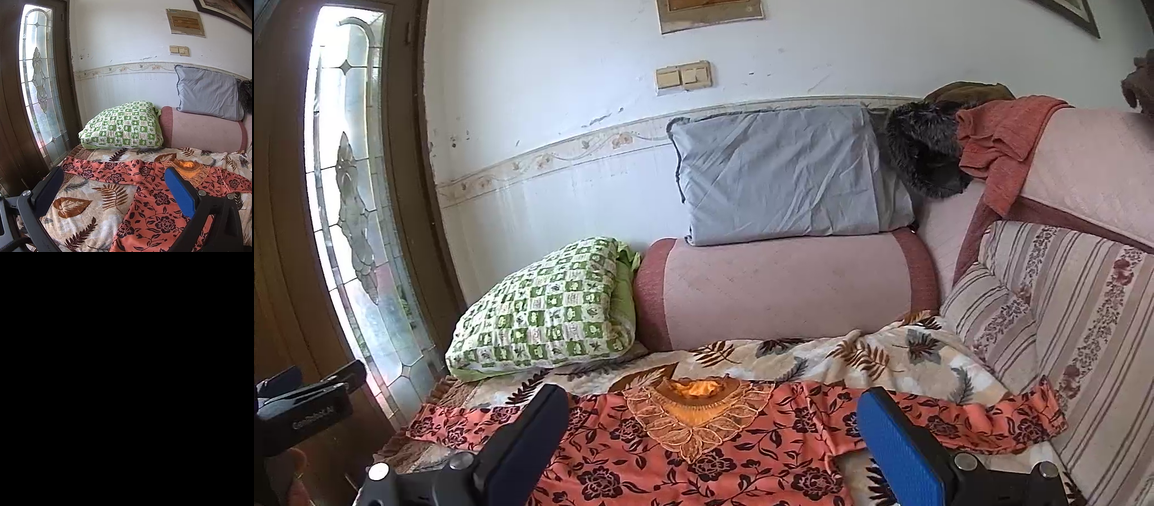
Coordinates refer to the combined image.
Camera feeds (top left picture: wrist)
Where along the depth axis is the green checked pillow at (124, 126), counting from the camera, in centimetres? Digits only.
73.4
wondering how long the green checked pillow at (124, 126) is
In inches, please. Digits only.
21.5
